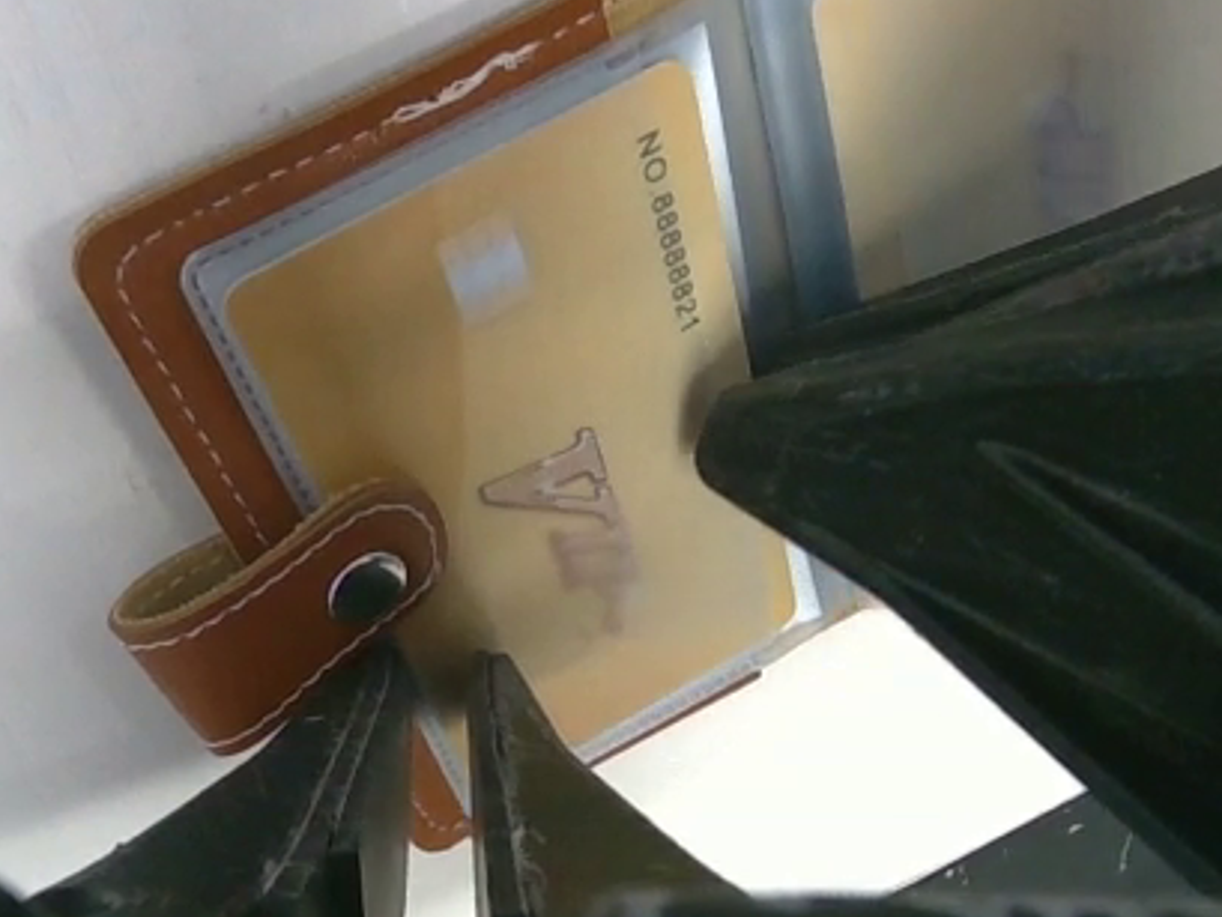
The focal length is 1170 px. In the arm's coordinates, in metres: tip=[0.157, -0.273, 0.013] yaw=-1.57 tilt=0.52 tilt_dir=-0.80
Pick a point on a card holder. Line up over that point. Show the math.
Card holder: pixel (374, 318)
Going straight down, the gripper lands at: (426, 641)
Gap right in the image ≈ -0.008 m
Gap up in the image ≈ 0.048 m
Image right, in the arm's axes = (cos(yaw), sin(yaw)) = (cos(-1.57), sin(-1.57)) = (0.001, -1.000)
Image up, in the arm's axes = (-sin(yaw), cos(yaw)) = (1.000, 0.001)
Move = gap right × image right + gap up × image up = -0.008 × (0.001, -1.000) + 0.048 × (1.000, 0.001) = (0.048, 0.008) m
Goal = tip + move = (0.157, -0.273) + (0.048, 0.008) = (0.205, -0.265) m
Distance to move = √(0.048² + 0.008²) = 0.049 m
Already lined up (within 0.02 m)? 0.049 ≥ 0.02, so no
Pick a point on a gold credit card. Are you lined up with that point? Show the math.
Gold credit card: pixel (512, 339)
Going straight down, the gripper lands at: (426, 641)
Gap right in the image ≈ 0.008 m
Gap up in the image ≈ 0.044 m
Image right, in the arm's axes = (cos(yaw), sin(yaw)) = (cos(-1.57), sin(-1.57)) = (0.001, -1.000)
Image up, in the arm's axes = (-sin(yaw), cos(yaw)) = (1.000, 0.001)
Move = gap right × image right + gap up × image up = 0.008 × (0.001, -1.000) + 0.044 × (1.000, 0.001) = (0.044, -0.008) m
Goal = tip + move = (0.157, -0.273) + (0.044, -0.008) = (0.201, -0.281) m
Distance to move = √(0.044² + (-0.008)²) = 0.045 m
Lined up (within 0.02 m)? 0.045 ≥ 0.02, so no
